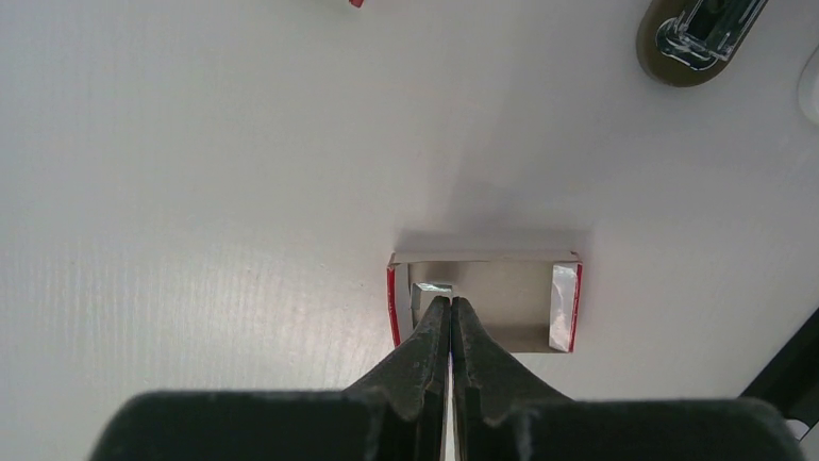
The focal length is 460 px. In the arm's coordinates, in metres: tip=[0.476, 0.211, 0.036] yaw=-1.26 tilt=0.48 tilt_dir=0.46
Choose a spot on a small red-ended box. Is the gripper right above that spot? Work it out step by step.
Small red-ended box: at (518, 285)
Going straight down, the gripper lands at: (453, 275)
Gap right in the image ≈ 0.024 m
Gap up in the image ≈ -0.004 m
Image right, in the arm's axes = (cos(yaw), sin(yaw)) = (cos(-1.26), sin(-1.26)) = (0.306, -0.952)
Image up, in the arm's axes = (-sin(yaw), cos(yaw)) = (0.952, 0.306)
Move = gap right * image right + gap up * image up = 0.024 * (0.306, -0.952) + (-0.004) * (0.952, 0.306) = (0.004, -0.024) m
Goal = tip + move = (0.476, 0.211) + (0.004, -0.024) = (0.480, 0.187) m
Length of the move = sqrt(0.004^2 + (-0.024)^2) = 0.024 m
Lined up (within 0.02 m)? 0.024 >= 0.02, so no
